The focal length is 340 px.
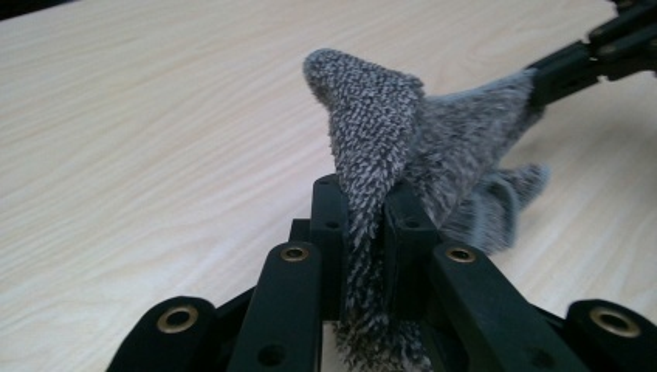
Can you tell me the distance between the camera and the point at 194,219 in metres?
0.214

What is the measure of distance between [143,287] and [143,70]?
20.7 cm

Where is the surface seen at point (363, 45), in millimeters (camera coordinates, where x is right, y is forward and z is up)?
(34, 329, 138)

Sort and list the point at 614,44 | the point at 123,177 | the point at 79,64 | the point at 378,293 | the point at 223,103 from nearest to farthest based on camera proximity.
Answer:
the point at 378,293
the point at 614,44
the point at 123,177
the point at 223,103
the point at 79,64

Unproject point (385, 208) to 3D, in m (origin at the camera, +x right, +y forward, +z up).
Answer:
(0.015, 0.091, -0.006)

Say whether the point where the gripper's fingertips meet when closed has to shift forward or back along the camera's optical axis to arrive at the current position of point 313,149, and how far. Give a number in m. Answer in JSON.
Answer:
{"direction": "forward", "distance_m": 0.136}

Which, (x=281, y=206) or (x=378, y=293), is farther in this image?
(x=281, y=206)

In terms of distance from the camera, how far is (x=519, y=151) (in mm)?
252

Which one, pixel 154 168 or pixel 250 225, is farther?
pixel 154 168

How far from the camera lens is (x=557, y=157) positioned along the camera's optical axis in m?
0.248

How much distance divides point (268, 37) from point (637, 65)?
287 mm

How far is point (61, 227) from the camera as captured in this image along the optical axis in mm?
209

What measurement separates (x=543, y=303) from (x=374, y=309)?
0.147m

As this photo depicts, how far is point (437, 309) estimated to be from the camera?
0.243ft

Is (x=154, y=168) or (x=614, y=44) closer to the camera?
(x=614, y=44)

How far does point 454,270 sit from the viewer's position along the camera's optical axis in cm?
6.8

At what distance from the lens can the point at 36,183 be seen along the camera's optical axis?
0.228 meters

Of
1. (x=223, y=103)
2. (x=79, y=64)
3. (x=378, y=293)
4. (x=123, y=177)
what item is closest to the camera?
(x=378, y=293)

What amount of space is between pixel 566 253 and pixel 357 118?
0.173 metres

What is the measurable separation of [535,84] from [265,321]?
224 mm

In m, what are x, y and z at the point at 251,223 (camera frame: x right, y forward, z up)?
(-0.049, 0.213, -0.024)

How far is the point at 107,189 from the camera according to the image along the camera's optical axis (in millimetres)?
226

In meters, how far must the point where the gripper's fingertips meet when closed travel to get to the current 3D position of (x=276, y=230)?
0.107

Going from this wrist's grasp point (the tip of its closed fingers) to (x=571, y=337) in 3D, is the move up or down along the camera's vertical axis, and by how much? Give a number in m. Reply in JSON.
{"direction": "down", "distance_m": 0.019}

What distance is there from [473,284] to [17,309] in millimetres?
232

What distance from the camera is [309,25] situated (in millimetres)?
349

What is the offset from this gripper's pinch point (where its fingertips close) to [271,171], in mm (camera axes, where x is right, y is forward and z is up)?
(-49, 123, 18)
